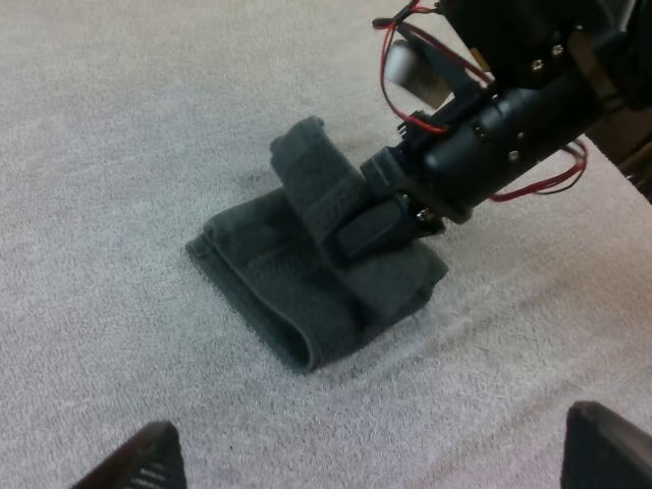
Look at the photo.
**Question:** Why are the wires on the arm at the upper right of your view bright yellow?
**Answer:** They aren't yellow; they're red and black.

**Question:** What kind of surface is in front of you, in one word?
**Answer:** Carpet

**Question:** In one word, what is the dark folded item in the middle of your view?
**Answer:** Towel

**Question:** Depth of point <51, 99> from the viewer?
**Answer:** ~46 cm

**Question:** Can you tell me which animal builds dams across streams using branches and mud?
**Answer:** The beaver

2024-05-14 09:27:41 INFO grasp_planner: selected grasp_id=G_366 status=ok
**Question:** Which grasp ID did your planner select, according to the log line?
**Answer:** The selected grasp ID was G_366.

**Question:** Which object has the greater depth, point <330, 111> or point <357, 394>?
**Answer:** point <330, 111>

